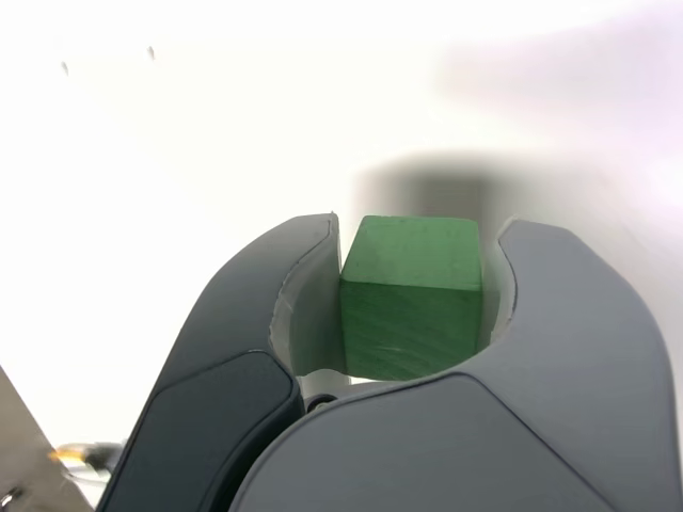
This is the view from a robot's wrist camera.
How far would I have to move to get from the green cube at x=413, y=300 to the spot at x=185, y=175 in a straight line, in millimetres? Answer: Around 187 mm, point to point.
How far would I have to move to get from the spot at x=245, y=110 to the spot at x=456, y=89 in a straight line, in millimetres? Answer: Around 107 mm, point to point.
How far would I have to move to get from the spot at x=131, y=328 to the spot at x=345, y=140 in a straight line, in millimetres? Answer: Around 228 mm, point to point.
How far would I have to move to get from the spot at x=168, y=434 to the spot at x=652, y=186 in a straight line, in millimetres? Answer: Around 226 mm, point to point.
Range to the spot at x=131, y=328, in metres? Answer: About 0.323 m from the camera.
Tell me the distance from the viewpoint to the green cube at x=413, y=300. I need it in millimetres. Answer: 110 mm.
